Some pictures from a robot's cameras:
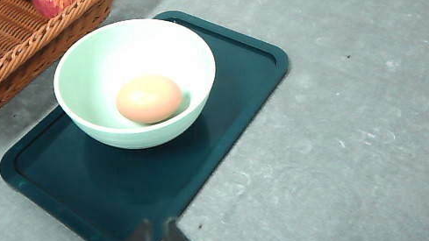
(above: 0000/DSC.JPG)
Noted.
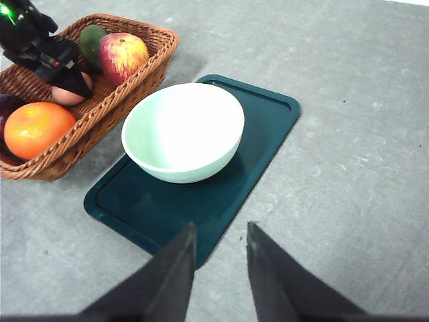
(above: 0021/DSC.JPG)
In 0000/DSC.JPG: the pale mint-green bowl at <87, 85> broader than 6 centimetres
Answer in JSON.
{"estimate": true}
